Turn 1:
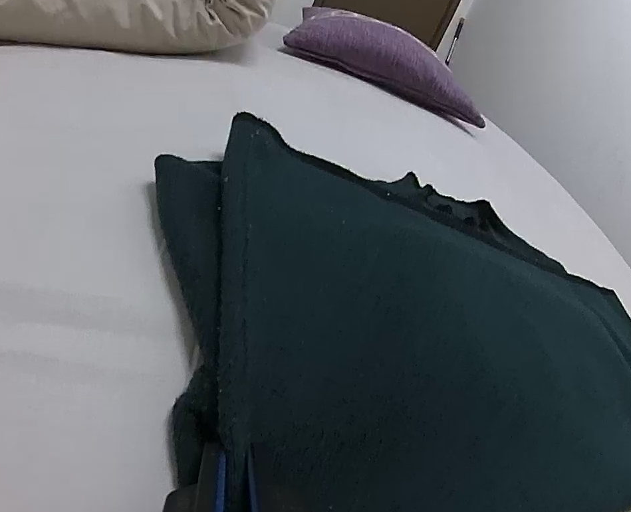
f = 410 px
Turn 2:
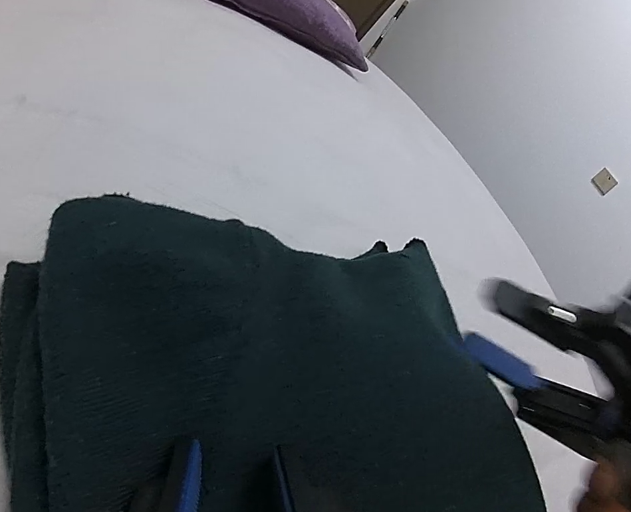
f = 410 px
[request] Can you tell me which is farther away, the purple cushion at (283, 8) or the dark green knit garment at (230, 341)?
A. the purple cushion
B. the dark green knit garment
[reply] A.
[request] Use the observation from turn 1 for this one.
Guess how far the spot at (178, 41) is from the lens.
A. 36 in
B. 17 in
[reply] B.
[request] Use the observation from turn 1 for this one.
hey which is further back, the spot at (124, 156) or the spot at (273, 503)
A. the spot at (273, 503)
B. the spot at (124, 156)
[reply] B.
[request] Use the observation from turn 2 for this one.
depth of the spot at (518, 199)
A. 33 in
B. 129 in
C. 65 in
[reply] C.
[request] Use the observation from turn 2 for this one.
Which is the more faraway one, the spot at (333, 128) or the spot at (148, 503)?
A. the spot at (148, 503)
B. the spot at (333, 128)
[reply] B.
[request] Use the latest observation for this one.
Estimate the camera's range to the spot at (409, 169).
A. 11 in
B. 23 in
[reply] B.
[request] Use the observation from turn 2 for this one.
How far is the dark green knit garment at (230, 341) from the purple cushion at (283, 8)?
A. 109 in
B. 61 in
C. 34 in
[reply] C.
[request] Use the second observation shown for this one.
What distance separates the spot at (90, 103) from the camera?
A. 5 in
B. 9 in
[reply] B.
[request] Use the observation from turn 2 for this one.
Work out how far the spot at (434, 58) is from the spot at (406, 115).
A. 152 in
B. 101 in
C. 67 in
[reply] C.
